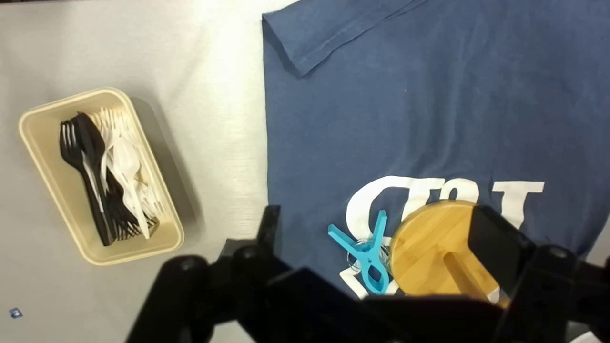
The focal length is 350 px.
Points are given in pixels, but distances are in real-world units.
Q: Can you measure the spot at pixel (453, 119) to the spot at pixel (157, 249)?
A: about 42.2 cm
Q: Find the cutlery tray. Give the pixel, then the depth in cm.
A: (33, 138), 43.6 cm
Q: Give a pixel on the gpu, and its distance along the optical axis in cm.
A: not in this picture
